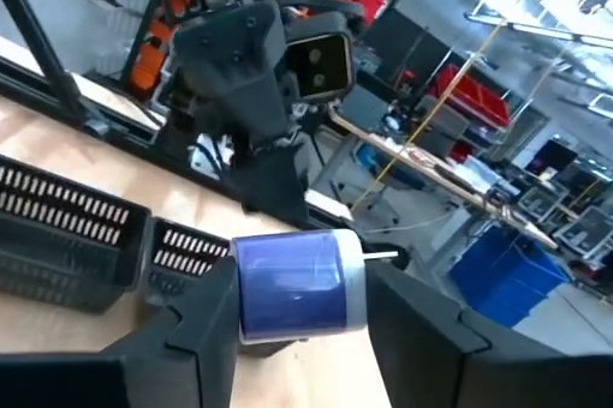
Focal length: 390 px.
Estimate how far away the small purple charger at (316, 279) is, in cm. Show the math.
True size ≈ 2.4 cm
Opposite edges: (312, 231), (322, 333)
Size in pixels = √((322 − 312)² + (333 − 231)²) = 102 px
Depth = focal length × true size ÷ size in pixels = 390 × 2.4 ÷ 102 = 9.2 cm
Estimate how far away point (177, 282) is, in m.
0.386
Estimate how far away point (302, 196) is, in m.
0.210
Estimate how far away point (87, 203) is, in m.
0.357
